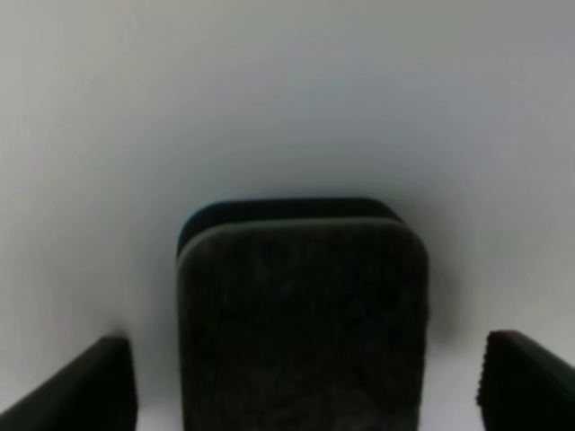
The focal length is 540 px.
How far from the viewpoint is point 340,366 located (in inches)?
4.37

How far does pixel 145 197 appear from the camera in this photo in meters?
0.113

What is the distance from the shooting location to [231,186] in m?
0.115

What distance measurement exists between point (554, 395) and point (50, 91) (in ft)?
0.344

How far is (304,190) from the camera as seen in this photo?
120 millimetres

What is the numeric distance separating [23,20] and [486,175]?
9.9 centimetres

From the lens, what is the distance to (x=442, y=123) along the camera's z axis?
0.119 metres

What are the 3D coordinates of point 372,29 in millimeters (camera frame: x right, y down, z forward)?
(16, -38, 109)

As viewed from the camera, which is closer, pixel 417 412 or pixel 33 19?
pixel 33 19

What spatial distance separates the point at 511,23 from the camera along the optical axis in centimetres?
11.4

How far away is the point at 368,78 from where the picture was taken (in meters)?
0.113

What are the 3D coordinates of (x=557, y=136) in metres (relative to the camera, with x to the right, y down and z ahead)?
(0.060, -0.019, 0.125)

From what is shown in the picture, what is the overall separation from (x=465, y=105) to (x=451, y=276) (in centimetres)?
4.2

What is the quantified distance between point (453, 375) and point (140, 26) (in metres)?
0.111

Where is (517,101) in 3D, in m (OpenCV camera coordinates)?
(0.049, -0.026, 0.120)

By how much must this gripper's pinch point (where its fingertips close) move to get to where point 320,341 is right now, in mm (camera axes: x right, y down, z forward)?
(2, -6, -15)

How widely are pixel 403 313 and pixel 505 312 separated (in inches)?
1.69

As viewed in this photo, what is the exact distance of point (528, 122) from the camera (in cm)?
12.2

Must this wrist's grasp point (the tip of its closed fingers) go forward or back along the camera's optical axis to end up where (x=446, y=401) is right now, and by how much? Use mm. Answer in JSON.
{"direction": "forward", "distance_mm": 22}

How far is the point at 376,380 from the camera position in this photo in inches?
4.47

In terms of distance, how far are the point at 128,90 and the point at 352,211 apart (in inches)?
2.05

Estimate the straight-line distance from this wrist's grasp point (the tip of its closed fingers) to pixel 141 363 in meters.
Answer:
0.039

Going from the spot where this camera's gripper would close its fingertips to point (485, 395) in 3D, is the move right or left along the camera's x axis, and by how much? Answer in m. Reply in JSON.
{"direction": "right", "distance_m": 0.039}
